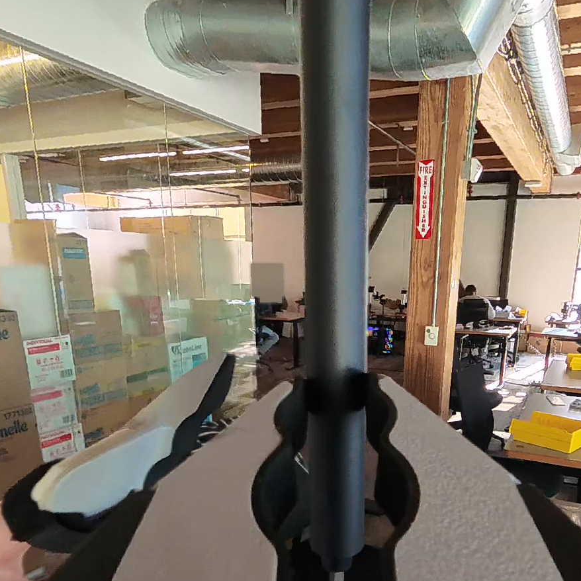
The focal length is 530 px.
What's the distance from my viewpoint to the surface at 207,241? The surface at 207,241 sits about 3883 mm away.
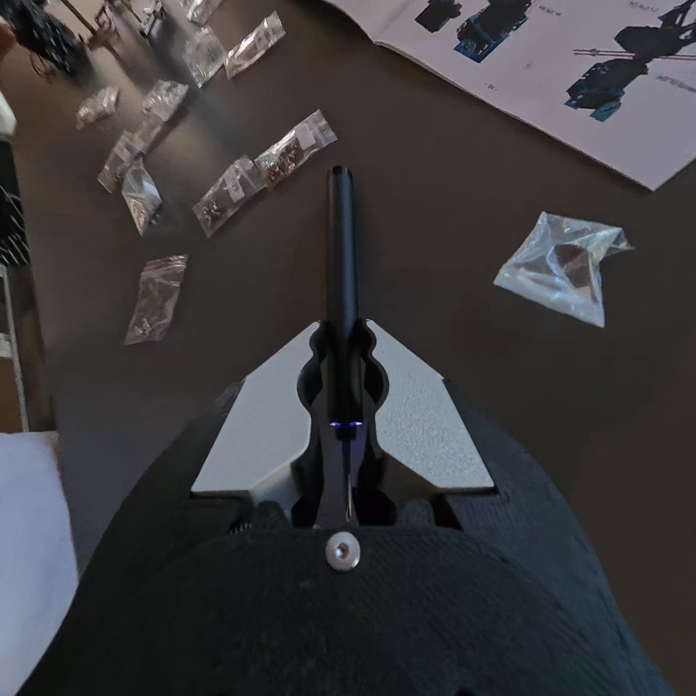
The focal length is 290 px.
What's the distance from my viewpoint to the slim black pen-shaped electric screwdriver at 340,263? The slim black pen-shaped electric screwdriver at 340,263 sits about 154 mm away.
